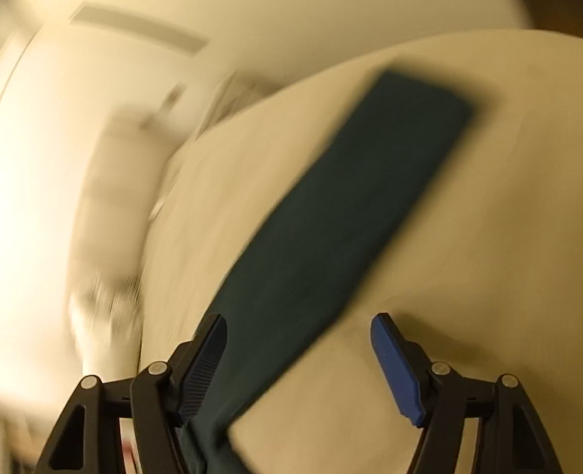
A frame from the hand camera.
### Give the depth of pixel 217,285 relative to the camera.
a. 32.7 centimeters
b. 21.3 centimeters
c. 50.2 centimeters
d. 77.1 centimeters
a

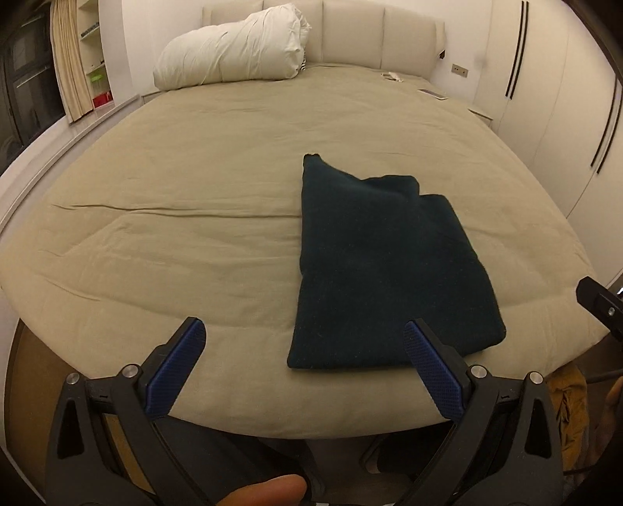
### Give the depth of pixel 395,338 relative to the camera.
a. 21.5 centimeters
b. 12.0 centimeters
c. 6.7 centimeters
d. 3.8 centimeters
a

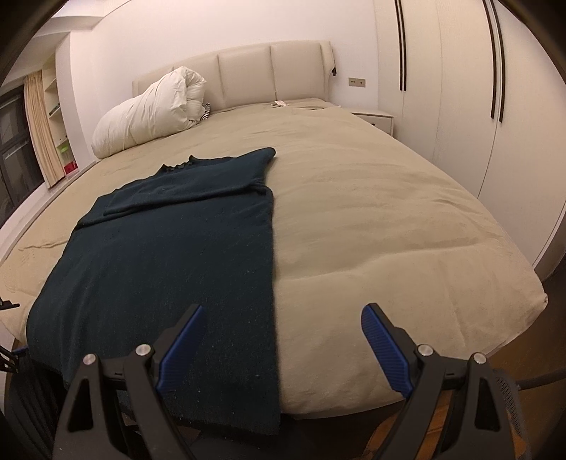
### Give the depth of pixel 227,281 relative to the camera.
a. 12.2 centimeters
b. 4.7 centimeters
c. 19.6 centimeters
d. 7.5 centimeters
c

